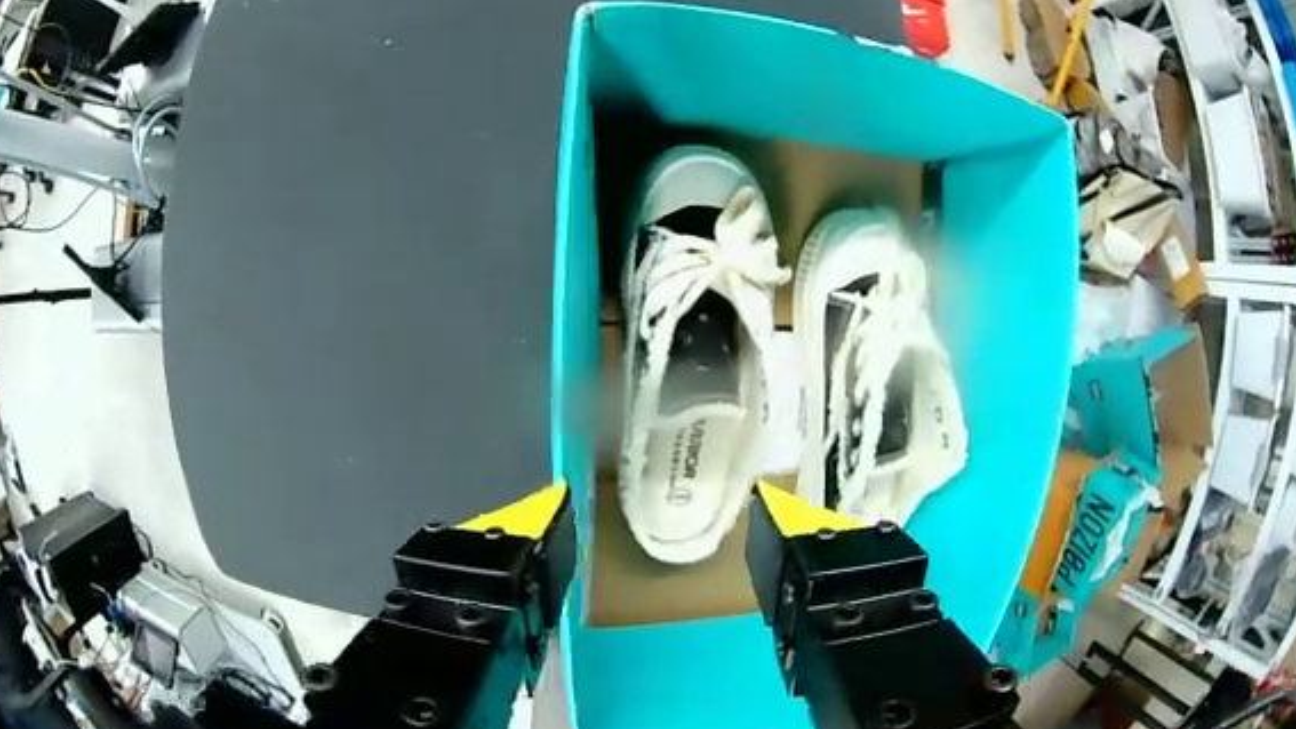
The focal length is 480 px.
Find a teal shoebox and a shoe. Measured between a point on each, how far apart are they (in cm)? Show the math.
Teal shoebox: pixel (670, 691), depth ≈ 26.5 cm
Shoe: pixel (700, 279), depth ≈ 24.0 cm
Difference in the image plane ≈ 28.1 cm
Depth difference = 26.5 - 24.0 = 2.5 cm
Distance = √(difference in the image plane² + depth difference²) = √(28.1² + 2.5²) = 28.2 cm
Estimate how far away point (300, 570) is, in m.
0.299
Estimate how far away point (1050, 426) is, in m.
0.220
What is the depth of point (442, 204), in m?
0.301
